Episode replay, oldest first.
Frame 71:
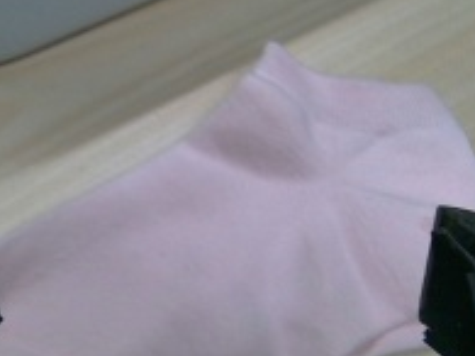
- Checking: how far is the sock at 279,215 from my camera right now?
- 16.8 centimetres
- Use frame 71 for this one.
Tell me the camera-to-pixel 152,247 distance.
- 15.5 centimetres
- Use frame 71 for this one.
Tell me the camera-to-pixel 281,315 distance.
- 15.3 centimetres
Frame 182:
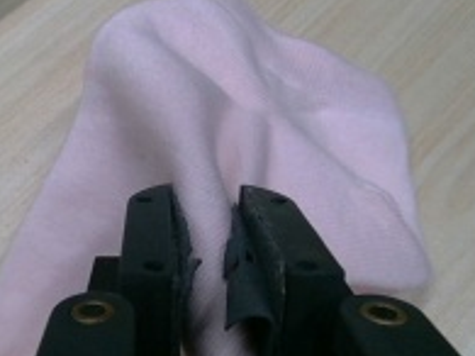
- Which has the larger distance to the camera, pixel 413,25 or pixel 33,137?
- pixel 413,25
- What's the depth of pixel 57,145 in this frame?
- 15.7 centimetres
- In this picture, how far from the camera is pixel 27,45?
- 17.3 centimetres
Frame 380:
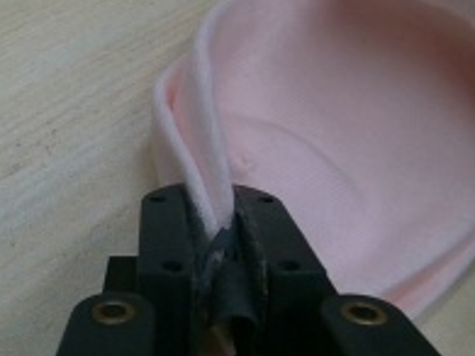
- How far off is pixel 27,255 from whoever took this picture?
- 10.3 centimetres
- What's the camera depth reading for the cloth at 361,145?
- 12.7 centimetres
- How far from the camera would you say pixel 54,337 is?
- 9.7 centimetres
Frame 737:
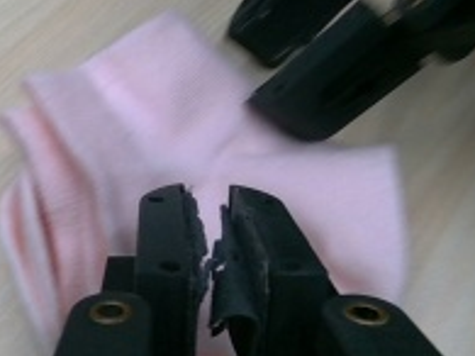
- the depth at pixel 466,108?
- 18.8 centimetres
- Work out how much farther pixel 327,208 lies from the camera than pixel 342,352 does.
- 5.1 centimetres
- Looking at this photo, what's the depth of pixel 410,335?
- 6.4 centimetres
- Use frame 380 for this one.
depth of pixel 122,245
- 11.0 centimetres
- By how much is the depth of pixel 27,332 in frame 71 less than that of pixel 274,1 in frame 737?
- 3.1 centimetres
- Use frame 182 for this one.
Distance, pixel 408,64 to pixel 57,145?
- 11.9 centimetres
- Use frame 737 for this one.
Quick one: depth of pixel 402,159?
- 17.1 centimetres
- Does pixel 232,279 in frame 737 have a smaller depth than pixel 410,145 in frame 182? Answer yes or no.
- yes
